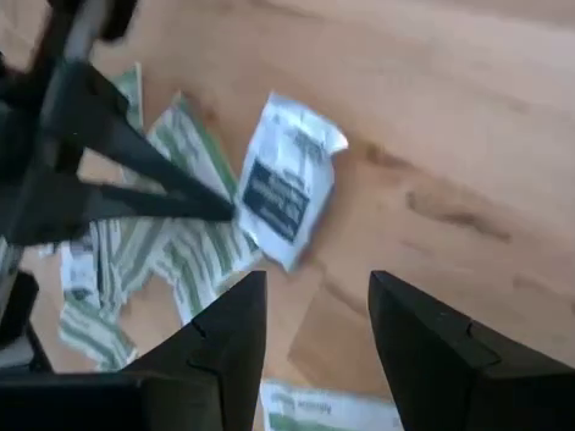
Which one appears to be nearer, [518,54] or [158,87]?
[518,54]

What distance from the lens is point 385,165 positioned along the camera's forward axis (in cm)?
12.6

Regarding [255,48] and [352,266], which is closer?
[352,266]

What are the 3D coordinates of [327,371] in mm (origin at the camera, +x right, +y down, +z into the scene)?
(14, 56, 142)

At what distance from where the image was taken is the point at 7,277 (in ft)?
0.492

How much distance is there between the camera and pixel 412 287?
0.093 m

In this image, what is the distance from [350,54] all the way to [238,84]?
56mm

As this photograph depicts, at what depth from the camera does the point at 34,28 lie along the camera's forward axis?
1.128 feet

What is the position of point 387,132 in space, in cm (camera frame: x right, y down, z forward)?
(3.1, -2.6, 12.5)

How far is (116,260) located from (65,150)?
0.353 ft

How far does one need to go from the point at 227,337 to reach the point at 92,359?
251mm

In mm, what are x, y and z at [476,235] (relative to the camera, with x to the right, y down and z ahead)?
(52, 5, 108)

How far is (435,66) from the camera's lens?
0.115 meters

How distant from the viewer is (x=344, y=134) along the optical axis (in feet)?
0.444

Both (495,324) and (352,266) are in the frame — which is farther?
(352,266)

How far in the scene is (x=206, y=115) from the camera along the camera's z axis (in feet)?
0.608

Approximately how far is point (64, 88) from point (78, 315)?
0.608 feet

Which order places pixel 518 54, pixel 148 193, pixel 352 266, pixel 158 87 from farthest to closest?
pixel 158 87, pixel 148 193, pixel 352 266, pixel 518 54

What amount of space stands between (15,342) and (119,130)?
0.105 metres

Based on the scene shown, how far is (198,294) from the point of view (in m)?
0.190

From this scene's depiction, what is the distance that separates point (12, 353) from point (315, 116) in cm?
16.2

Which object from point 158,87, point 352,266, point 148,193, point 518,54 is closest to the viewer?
point 518,54

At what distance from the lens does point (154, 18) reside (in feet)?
0.703
